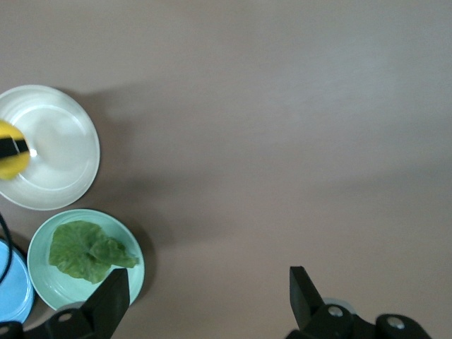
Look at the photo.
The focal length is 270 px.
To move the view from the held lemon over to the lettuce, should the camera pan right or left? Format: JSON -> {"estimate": "right"}
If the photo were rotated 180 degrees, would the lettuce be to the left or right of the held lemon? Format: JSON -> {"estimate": "left"}
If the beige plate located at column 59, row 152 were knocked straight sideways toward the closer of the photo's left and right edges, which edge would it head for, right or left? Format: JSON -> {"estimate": "left"}
